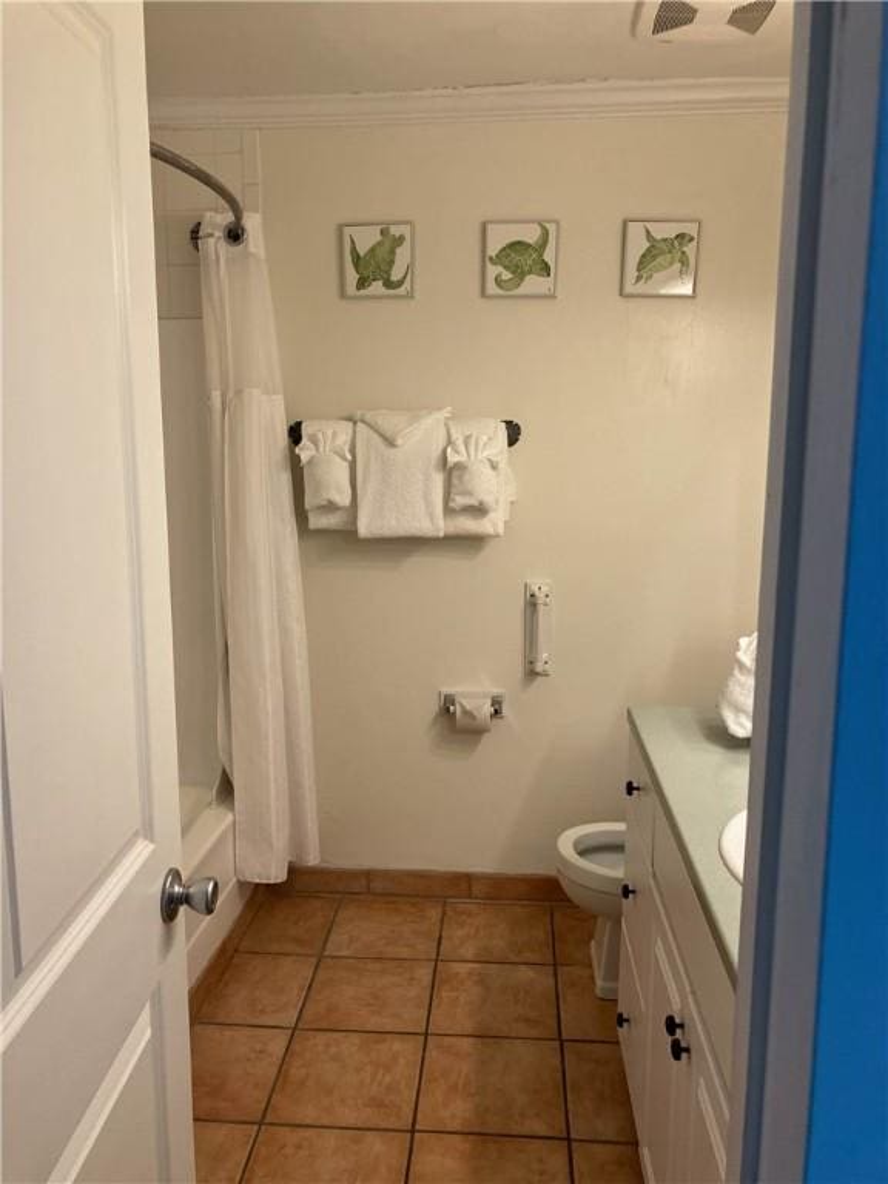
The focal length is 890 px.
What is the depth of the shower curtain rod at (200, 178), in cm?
234.8
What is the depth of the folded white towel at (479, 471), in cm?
257.6
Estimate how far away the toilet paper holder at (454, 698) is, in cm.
277.7
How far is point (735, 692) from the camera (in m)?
1.863
